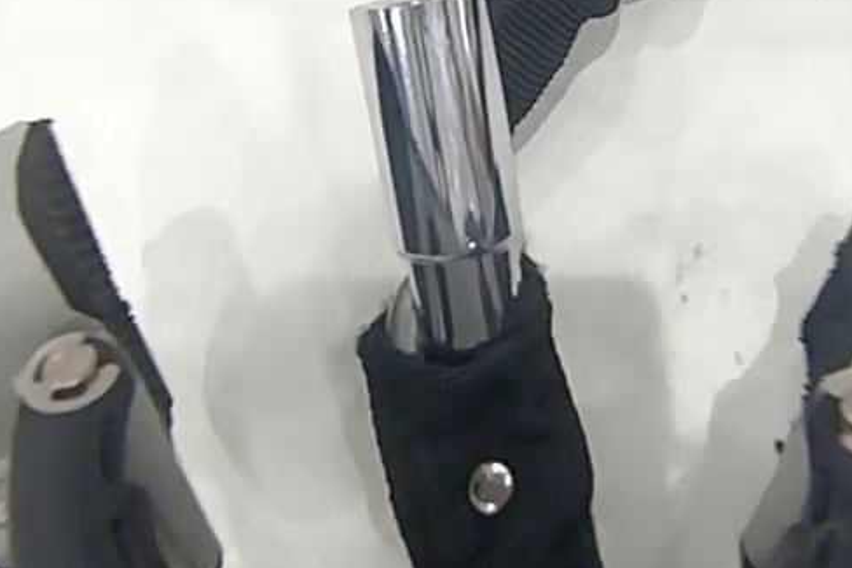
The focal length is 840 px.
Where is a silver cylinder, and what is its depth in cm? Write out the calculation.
Location: (425, 49)
Opposite edges: (385, 179), (513, 163)
Apparent span = sqrt((513 - 385)**2 + (179 - 163)**2) = 129 px
Physical span ~ 1.7 cm
Depth = focal length * physical span / apparent span = 840 * 1.7 / 129 = 11.1 cm
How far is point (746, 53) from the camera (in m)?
0.14
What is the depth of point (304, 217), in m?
0.15
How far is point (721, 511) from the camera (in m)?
0.13
